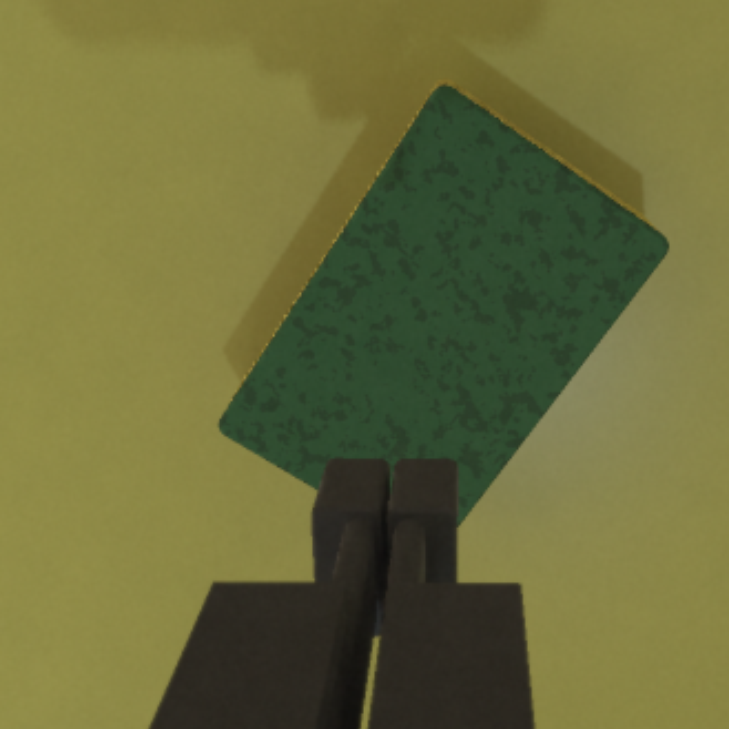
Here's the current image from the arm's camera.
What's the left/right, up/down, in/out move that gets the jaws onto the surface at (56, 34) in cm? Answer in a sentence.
The fingertips will meet the surface at (56, 34) after a gripper-frame move of 9.5 centimetres to the left, 6.3 centimetres up and 13.7 centimetres forward.
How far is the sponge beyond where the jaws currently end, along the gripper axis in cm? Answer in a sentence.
Counting only the direction the gripper points, the sponge is ahead of the jaw tips by 10.6 centimetres.
